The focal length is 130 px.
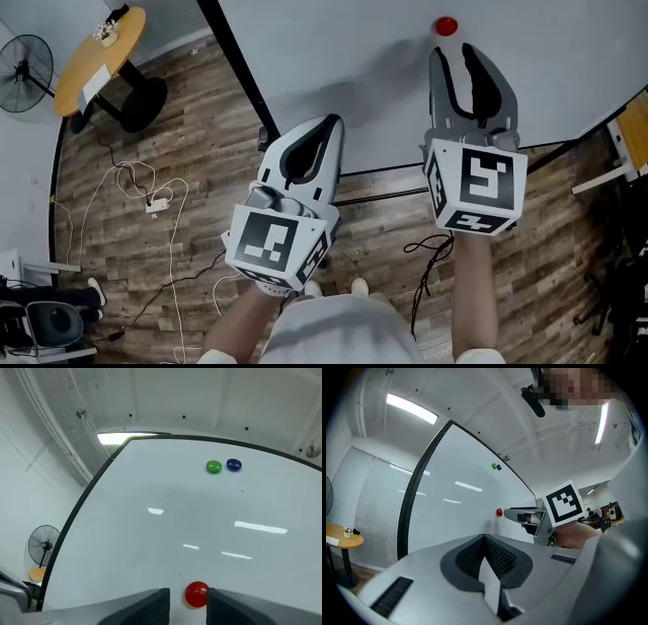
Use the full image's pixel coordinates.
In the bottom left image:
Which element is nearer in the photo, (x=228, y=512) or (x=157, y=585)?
(x=157, y=585)

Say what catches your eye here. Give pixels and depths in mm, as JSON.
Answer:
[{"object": "green magnet", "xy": [213, 466], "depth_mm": 216}, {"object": "blue magnet", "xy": [232, 464], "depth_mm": 209}]

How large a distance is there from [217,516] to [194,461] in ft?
0.418

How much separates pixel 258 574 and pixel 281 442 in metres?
2.654

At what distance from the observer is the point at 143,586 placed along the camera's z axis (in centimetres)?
13.2

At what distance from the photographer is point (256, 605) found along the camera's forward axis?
45mm

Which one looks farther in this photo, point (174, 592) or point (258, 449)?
point (258, 449)

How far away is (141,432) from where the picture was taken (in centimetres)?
161.2

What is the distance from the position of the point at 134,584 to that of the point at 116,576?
3.0cm

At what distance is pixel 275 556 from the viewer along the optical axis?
0.107 meters

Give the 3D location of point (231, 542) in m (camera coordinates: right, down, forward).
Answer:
(0.090, 0.057, 0.136)

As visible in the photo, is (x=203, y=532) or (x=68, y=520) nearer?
(x=203, y=532)

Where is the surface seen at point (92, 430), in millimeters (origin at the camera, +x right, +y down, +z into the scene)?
(-1266, -1240, 2212)

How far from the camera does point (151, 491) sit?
8.66 inches

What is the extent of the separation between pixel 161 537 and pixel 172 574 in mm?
52

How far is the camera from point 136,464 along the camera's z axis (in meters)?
0.278

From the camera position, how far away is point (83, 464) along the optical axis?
245.4 cm

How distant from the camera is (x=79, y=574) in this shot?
161 mm
